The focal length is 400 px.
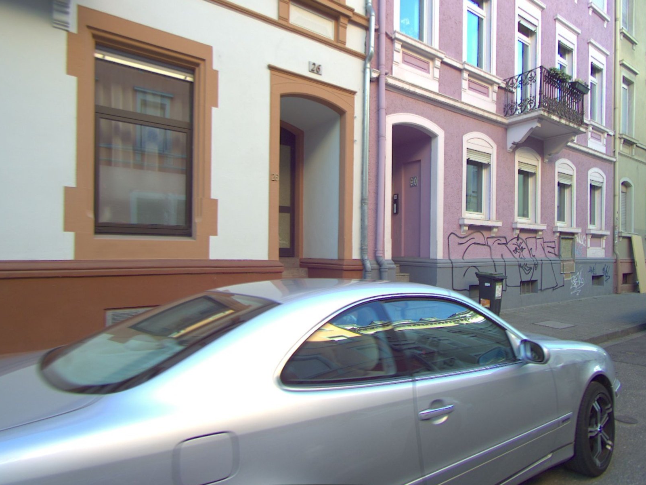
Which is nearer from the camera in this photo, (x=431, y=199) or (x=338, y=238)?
(x=338, y=238)

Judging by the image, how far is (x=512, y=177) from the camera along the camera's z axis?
9.81 metres

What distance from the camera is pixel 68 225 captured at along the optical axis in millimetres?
4462

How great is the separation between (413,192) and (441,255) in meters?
1.48

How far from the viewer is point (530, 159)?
1036 centimetres

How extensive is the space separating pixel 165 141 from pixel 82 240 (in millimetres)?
5575

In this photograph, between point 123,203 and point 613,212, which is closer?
point 123,203

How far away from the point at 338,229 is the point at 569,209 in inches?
337

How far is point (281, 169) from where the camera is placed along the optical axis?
7.82 metres

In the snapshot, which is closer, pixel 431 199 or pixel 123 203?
pixel 123 203

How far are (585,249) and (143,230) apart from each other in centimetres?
1272

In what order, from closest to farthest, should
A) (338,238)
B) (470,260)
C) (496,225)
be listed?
(338,238) < (470,260) < (496,225)

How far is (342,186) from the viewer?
6831 millimetres

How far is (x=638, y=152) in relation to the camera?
49.6 feet

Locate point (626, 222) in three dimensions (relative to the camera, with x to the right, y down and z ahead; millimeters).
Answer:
(10939, -707, 14366)

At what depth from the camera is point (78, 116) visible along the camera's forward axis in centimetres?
454

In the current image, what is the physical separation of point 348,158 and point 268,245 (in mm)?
2096

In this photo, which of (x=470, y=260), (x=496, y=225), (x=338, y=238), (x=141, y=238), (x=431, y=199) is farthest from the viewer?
(x=496, y=225)

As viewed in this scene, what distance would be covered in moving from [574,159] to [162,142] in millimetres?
11600

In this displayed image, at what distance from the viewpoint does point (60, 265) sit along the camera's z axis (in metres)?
4.36

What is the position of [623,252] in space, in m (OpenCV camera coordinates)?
(10.73, 0.34, 14.20)

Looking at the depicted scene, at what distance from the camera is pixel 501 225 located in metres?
9.63

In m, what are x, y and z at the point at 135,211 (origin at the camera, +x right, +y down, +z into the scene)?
(-2.42, -0.38, 5.13)
